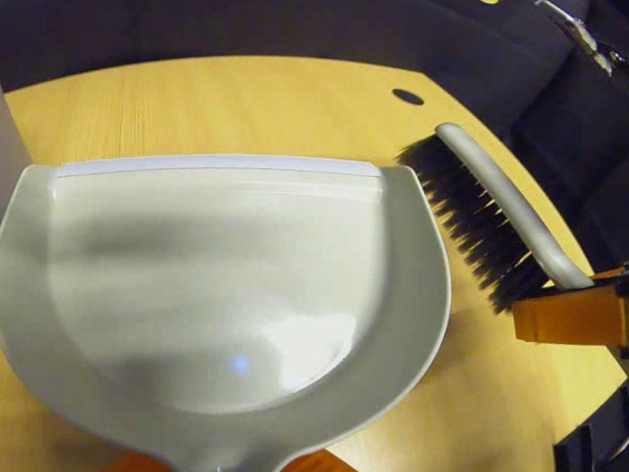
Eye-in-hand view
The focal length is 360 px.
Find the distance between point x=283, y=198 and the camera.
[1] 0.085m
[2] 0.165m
2
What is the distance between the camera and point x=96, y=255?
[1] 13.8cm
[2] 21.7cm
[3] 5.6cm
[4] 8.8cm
1
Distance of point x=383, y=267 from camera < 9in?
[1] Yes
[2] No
1
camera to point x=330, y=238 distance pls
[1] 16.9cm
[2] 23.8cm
1
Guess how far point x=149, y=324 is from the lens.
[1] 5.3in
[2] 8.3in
1
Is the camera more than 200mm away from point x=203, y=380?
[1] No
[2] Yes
1
